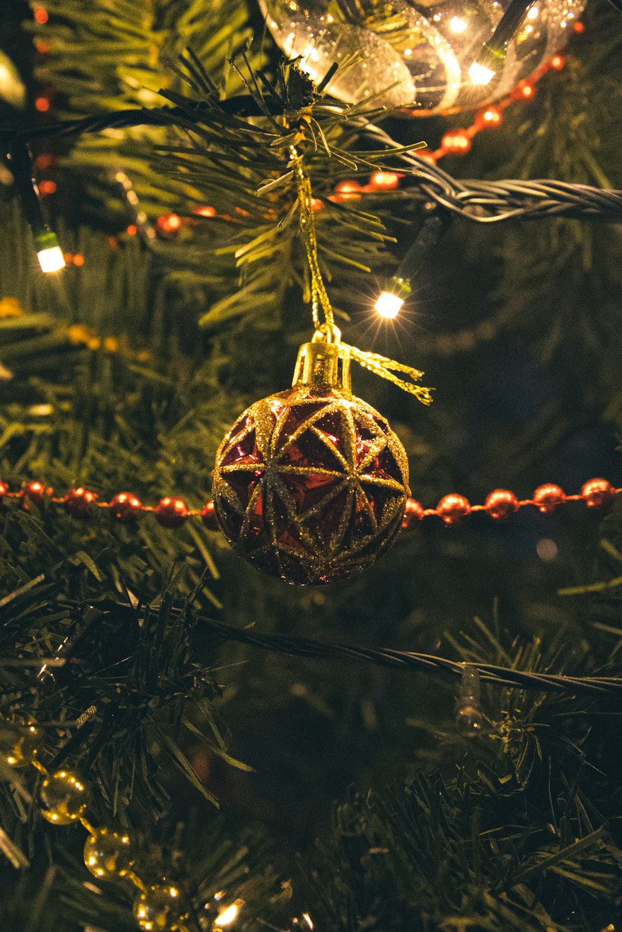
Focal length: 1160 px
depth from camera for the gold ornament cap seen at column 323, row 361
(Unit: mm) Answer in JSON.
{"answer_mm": 242}
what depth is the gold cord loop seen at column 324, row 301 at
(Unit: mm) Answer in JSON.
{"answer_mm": 240}
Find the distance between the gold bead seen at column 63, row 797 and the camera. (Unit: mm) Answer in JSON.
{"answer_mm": 218}
